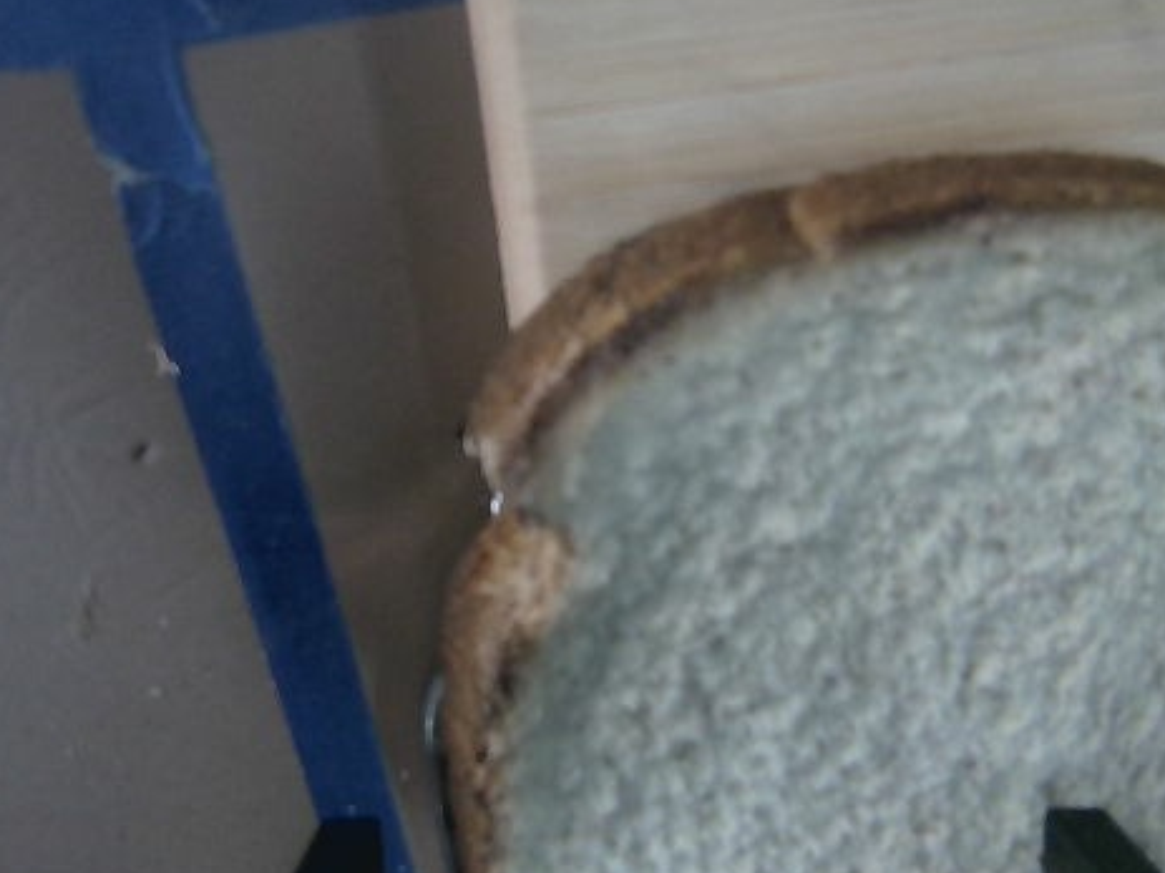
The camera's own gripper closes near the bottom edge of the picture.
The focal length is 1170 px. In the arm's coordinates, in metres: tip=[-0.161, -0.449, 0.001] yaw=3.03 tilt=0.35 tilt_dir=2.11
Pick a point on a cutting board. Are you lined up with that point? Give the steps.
Cutting board: at (723, 6)
Where the gripper would land: (705, 843)
Gap right in the picture ≈ -0.003 m
Gap up in the picture ≈ 0.108 m
Picture right, in the arm's axes = (cos(yaw), sin(yaw)) = (cos(3.03), sin(3.03)) = (-0.994, 0.111)
Picture up, in the arm's axes = (-sin(yaw), cos(yaw)) = (-0.111, -0.994)
Move = gap right × picture right + gap up × picture up = -0.003 × (-0.994, 0.111) + 0.108 × (-0.111, -0.994) = (-0.009, -0.108) m
New position = tip + move = (-0.161, -0.449) + (-0.009, -0.108) = (-0.170, -0.557) m
Length of the move = √((-0.009)² + (-0.108)²) = 0.108 m
Lined up (within 0.02 m)? 0.108 ≥ 0.02, so no
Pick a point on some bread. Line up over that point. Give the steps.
Bread: at (912, 529)
Where the gripper would land: (705, 843)
Gap right in the picture ≈ 0.014 m
Gap up in the picture ≈ 0.059 m
Picture right, in the arm's axes = (cos(yaw), sin(yaw)) = (cos(3.03), sin(3.03)) = (-0.994, 0.111)
Picture up, in the arm's axes = (-sin(yaw), cos(yaw)) = (-0.111, -0.994)
Move = gap right × picture right + gap up × picture up = 0.014 × (-0.994, 0.111) + 0.059 × (-0.111, -0.994) = (-0.020, -0.057) m
New position = tip + move = (-0.161, -0.449) + (-0.020, -0.057) = (-0.181, -0.506) m
Length of the move = √((-0.020)² + (-0.057)²) = 0.060 m
Already lined up (within 0.02 m)? 0.060 ≥ 0.02, so no
